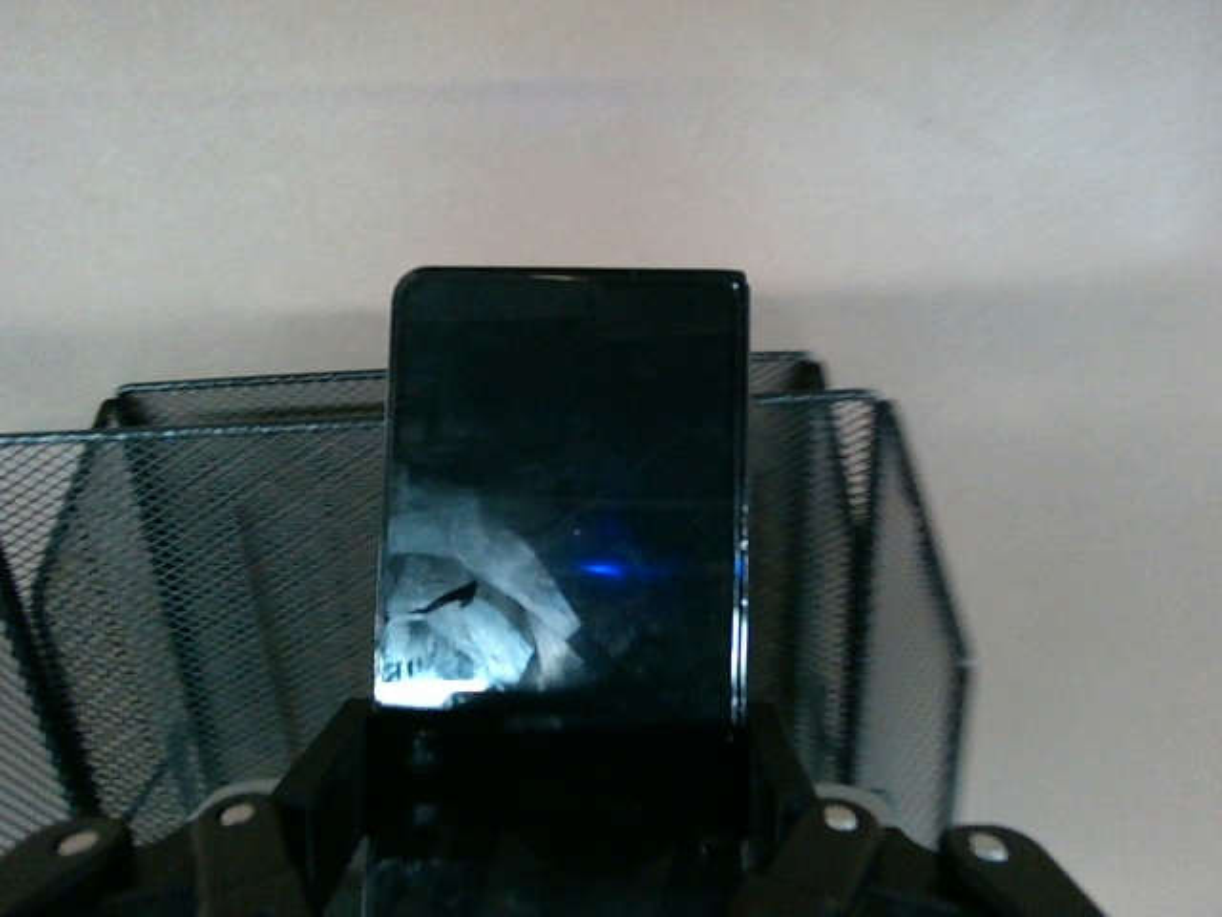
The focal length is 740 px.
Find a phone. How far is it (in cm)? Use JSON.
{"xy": [562, 574], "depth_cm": 14.2}
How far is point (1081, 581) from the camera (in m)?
0.297
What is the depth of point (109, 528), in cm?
24.1
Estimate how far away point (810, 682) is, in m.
0.279
